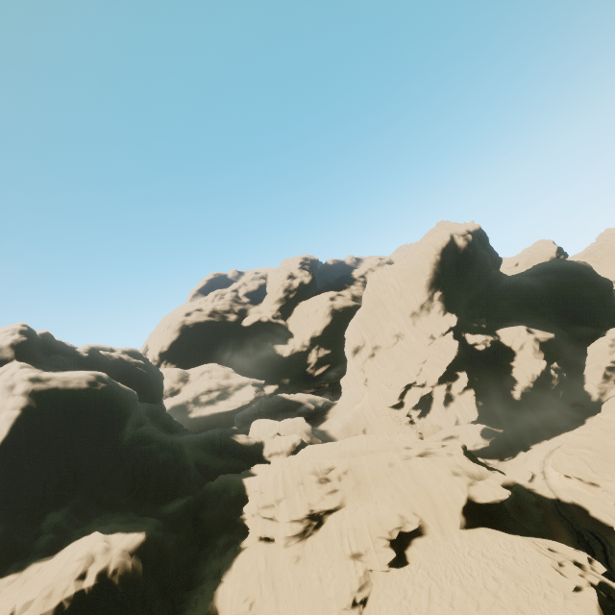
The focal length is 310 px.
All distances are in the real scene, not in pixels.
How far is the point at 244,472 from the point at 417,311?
5169 cm

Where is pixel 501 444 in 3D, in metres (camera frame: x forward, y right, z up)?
(53.19, 33.49, -23.69)

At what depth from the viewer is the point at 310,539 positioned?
78.8ft

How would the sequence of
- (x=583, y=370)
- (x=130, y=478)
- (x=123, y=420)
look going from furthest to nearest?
1. (x=583, y=370)
2. (x=123, y=420)
3. (x=130, y=478)

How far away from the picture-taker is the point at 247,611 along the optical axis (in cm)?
2038

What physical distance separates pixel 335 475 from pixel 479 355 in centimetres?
4586

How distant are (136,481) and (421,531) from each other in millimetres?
29268

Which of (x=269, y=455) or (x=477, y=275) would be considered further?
(x=477, y=275)

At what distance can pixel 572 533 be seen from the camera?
34.5 metres

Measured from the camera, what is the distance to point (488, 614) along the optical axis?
15.0 meters

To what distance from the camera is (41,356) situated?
4275 centimetres

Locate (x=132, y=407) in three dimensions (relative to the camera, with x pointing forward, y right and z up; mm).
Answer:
(38438, -21921, -12552)

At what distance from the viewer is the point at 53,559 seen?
21703 mm

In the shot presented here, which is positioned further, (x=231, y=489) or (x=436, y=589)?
(x=231, y=489)

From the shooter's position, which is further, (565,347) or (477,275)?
(477,275)

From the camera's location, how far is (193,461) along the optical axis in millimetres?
41781

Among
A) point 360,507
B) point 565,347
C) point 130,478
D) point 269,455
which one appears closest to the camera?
point 360,507

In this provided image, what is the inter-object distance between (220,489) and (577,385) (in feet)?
204

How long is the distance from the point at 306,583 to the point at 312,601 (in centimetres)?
143

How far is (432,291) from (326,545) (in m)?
56.2

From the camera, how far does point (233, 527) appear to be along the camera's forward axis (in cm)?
2928

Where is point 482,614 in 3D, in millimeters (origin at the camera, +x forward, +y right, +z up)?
(15188, 8662, -15164)

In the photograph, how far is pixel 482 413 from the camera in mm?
55875
